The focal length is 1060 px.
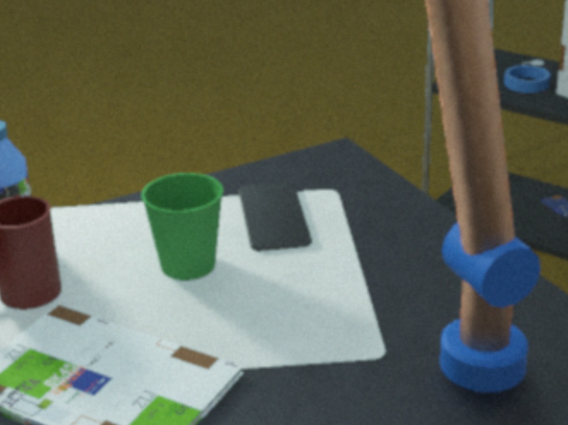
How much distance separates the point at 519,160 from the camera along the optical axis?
2695 millimetres

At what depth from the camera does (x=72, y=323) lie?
1056mm

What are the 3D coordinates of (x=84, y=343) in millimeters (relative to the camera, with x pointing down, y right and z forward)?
(127, -193, 1026)

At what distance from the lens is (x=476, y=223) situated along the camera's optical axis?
0.893m

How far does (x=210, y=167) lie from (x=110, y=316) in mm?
1641

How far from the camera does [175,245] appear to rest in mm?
1106

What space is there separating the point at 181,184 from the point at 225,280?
116 millimetres

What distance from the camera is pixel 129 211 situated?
1269 mm

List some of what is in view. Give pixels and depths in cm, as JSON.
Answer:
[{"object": "book", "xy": [102, 386], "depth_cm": 96.9}, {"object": "mug", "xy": [18, 252], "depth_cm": 105.9}, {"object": "phone", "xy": [273, 216], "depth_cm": 123.3}]

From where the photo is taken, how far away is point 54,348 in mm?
1020

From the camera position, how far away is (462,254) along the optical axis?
3.041 feet

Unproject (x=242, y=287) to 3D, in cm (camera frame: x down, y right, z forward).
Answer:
(7.9, -4.4, 112.2)

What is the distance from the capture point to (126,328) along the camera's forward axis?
3.434 ft

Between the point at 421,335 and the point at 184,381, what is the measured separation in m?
0.237
